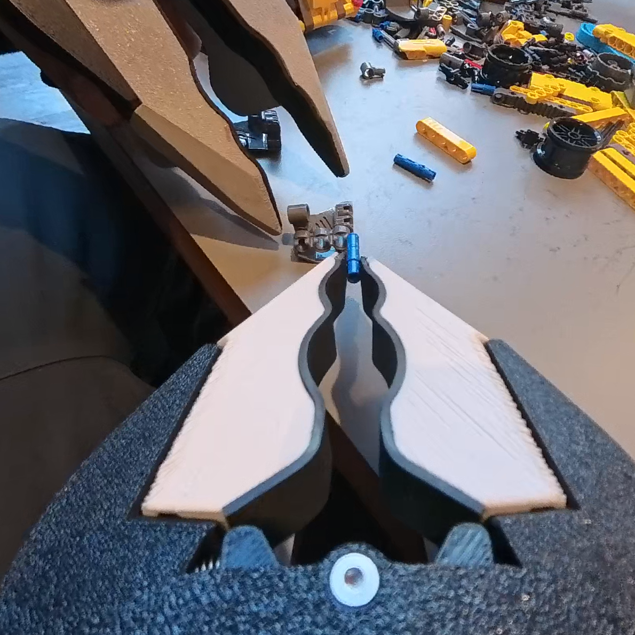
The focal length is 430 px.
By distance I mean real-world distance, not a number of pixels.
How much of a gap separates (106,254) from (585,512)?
31.4 cm

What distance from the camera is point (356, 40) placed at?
30.8cm

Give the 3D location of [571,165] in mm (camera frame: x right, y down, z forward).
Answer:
(142, -85, 222)

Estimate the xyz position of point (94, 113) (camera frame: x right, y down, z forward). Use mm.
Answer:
(-79, -75, 163)

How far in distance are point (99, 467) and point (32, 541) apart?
0.012 m

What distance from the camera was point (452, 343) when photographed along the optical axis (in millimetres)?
94

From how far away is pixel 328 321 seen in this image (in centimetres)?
10.4

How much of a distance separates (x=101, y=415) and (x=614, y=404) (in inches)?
9.34

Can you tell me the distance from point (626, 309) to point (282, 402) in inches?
6.80

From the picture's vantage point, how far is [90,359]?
0.850 feet

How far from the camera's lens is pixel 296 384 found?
0.283ft

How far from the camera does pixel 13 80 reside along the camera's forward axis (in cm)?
146.6

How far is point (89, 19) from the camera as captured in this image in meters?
0.134

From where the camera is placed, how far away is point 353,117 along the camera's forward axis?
0.819 feet

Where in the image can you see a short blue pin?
[352,255]
